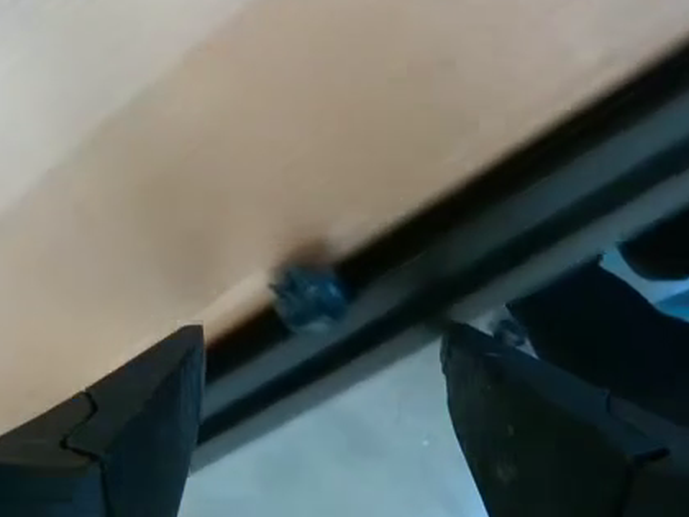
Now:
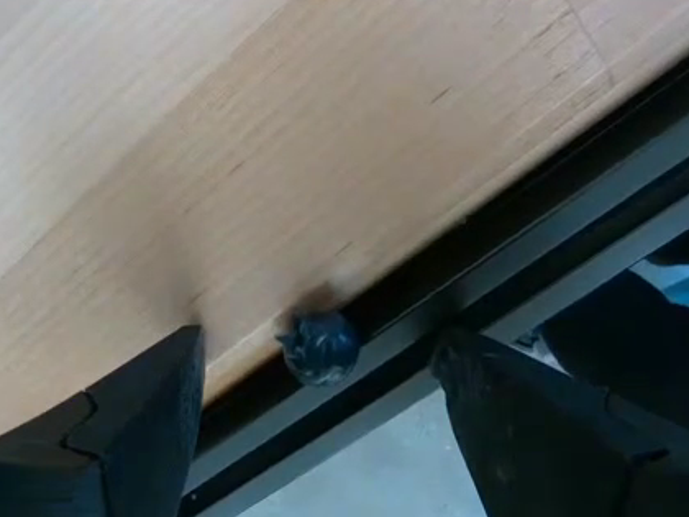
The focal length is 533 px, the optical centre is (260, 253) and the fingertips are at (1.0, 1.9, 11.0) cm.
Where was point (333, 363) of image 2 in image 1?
[323, 312]
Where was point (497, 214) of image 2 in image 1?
[491, 185]
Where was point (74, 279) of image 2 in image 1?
[77, 215]
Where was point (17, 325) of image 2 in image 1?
[17, 258]
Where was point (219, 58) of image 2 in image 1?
[234, 5]
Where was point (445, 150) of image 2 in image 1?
[447, 117]
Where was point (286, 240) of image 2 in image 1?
[285, 194]
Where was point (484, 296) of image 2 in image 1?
[469, 264]
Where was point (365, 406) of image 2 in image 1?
[348, 359]
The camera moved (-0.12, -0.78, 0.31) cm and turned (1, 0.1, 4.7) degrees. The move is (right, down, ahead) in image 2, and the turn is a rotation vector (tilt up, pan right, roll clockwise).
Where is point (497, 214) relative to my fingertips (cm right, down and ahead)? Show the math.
Same point in image 1: (491, 185)
Lens distortion: small
Without the rotation = (491, 185) rotated by (-1, -0.1, -4.7) degrees = (483, 176)
Parallax in y = 176 - 214 = -38 px
Pixels from centre = 176 - 253 = -77 px
Depth = (focal length × move down - pixels from centre × move ahead) / parallax = (533 × (-0.78) - (-77) × 0.31) / (-38) = (-415.74 - (-23.87)) / (-38) = -391.87 / (-38) = 10.3 cm
Right of the camera = (x - centre x) × depth / focal length = (497 - 260) × 10.3 / 533 = 4.6 cm
Down from the camera = (y - centre y) × depth / focal length = (214 - 253) × 10.3 / 533 = -0.8 cm
From the fingertips = (right, down, depth) - fingertips = (4.6, -0.8, 10.3) - (1.0, 1.9, 11.0) = (3.6, -2.7, -0.7) cm
Would the fingertips close on that exact spot? no
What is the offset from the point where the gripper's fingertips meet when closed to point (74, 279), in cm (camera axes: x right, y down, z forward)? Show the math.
Same point in image 1: (77, 215)
Lens distortion: small
Without the rotation = (77, 215) rotated by (-1, -0.1, -4.7) degrees = (74, 239)
Parallax in y = 239 - 279 = -40 px
Pixels from centre = 239 - 253 = -14 px
Depth = (focal length × move down - pixels from centre × move ahead) / parallax = (533 × (-0.78) - (-14) × 0.31) / (-40) = (-415.74 - (-4.34)) / (-40) = -411.4 / (-40) = 10.3 cm
Right of the camera = (x - centre x) × depth / focal length = (74 - 260) × 10.3 / 533 = -3.6 cm
Down from the camera = (y - centre y) × depth / focal length = (279 - 253) × 10.3 / 533 = 0.5 cm
From the fingertips = (right, down, depth) - fingertips = (-3.6, 0.5, 10.3) - (1.0, 1.9, 11.0) = (-4.6, -1.4, -0.7) cm
Would the fingertips close on that exact spot? maybe
